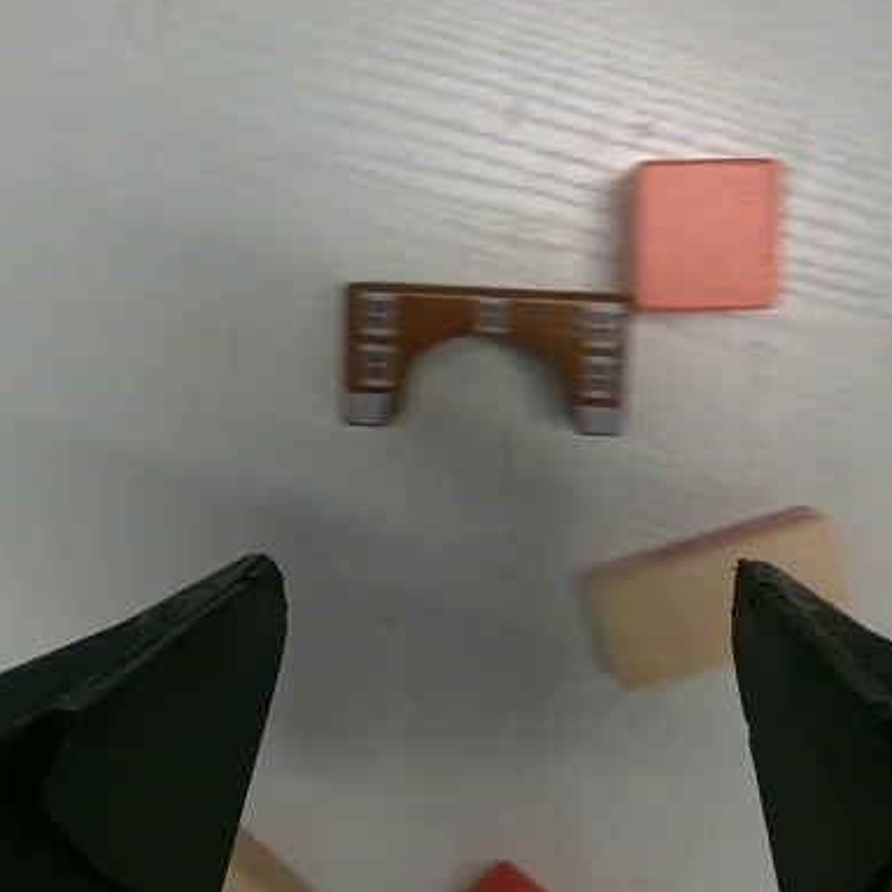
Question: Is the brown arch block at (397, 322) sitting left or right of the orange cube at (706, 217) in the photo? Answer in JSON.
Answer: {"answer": "left"}

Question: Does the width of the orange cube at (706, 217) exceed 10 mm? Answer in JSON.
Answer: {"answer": true}

